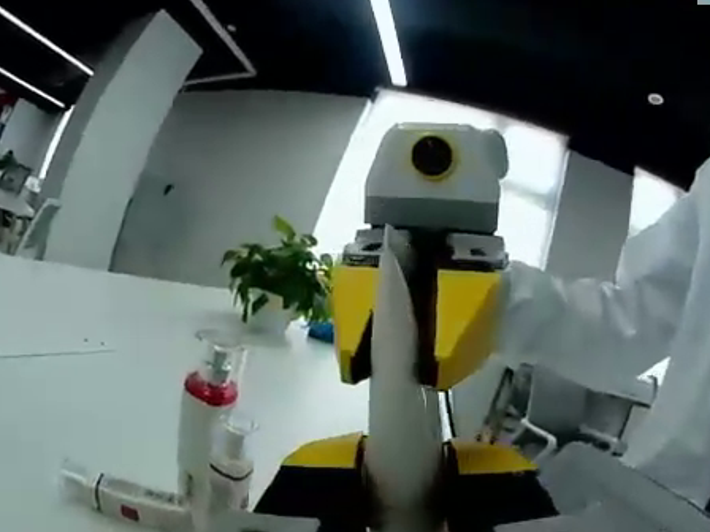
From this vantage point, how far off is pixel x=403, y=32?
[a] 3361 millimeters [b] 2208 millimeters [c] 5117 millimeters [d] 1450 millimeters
[b] 2208 millimeters
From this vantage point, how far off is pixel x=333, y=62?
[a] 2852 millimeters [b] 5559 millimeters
[a] 2852 millimeters
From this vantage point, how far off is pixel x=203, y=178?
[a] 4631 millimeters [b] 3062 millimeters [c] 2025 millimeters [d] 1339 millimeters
[b] 3062 millimeters
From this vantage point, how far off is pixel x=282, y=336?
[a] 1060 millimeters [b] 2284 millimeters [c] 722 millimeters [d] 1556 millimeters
[a] 1060 millimeters
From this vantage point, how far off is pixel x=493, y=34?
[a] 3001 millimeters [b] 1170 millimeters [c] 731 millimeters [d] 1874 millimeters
[d] 1874 millimeters
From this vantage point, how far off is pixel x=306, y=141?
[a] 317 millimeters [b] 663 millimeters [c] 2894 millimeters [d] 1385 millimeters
[c] 2894 millimeters
